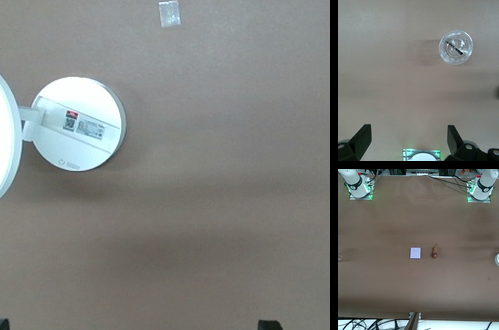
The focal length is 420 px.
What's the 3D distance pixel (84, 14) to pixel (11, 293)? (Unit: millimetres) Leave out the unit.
402
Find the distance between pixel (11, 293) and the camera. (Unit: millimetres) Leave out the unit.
601
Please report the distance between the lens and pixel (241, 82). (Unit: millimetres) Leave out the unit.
533
